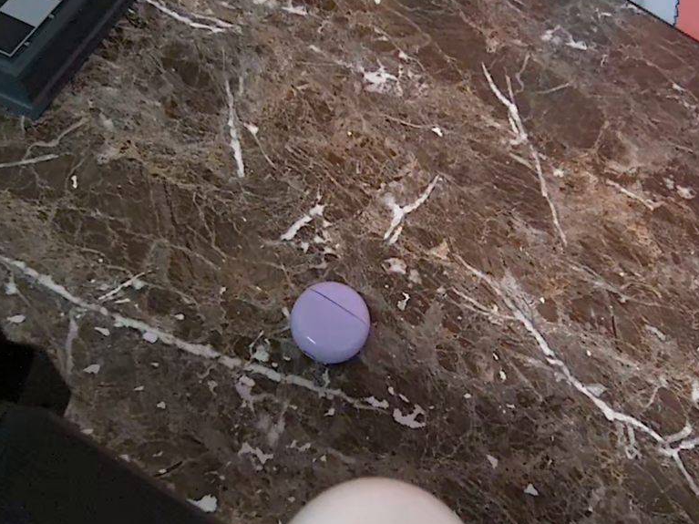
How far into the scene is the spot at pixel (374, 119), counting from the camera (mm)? I'd estimate 484 millimetres.
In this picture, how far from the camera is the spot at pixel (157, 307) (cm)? Roughly 38.9 centimetres from the viewpoint.
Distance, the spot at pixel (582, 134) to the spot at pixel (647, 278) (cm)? Somewhere around 12.8 centimetres.
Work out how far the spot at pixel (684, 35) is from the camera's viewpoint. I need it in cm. Estimated at 59.0 centimetres.
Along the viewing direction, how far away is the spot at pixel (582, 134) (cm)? I'd say 50.8 centimetres.
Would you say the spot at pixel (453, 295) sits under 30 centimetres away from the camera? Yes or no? no
